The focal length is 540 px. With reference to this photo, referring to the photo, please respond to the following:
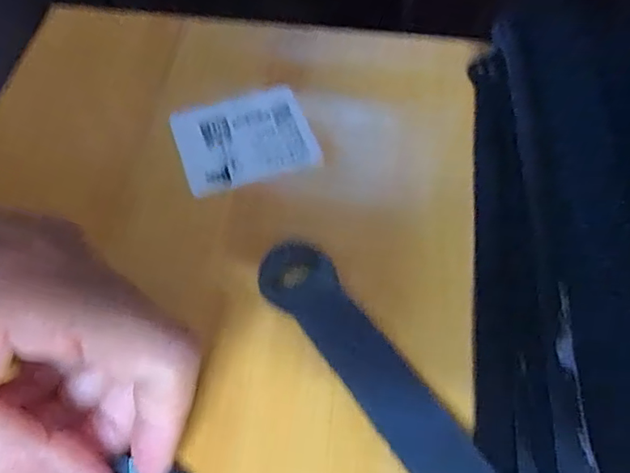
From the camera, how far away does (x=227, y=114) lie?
25.7 centimetres

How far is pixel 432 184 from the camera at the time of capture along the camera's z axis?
52.8cm

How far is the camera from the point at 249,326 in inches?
7.90

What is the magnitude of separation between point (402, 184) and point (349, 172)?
0.05 metres

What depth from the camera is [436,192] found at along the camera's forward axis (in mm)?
534

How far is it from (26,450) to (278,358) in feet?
0.27

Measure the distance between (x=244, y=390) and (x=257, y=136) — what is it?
0.12 metres

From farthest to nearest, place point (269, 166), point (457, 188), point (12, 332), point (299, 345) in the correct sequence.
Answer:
1. point (457, 188)
2. point (269, 166)
3. point (299, 345)
4. point (12, 332)

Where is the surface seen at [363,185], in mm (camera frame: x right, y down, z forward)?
(50, -53, 558)

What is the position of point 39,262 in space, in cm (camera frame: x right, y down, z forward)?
(-6.6, 0.6, 13.1)

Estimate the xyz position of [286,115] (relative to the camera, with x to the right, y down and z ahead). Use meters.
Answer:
(-0.014, -0.057, 0.256)

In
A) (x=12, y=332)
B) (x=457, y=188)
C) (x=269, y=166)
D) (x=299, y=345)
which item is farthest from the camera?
(x=457, y=188)

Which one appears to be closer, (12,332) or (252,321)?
(12,332)

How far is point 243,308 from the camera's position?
203mm

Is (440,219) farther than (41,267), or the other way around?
(440,219)

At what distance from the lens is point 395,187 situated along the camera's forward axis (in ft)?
1.79

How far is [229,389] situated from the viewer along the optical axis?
196 mm

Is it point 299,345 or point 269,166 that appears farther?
point 269,166

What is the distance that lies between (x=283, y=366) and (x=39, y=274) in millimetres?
91

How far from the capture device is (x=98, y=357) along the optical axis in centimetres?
13.6

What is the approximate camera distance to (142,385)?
14.2 centimetres

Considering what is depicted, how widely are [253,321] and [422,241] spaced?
395 mm
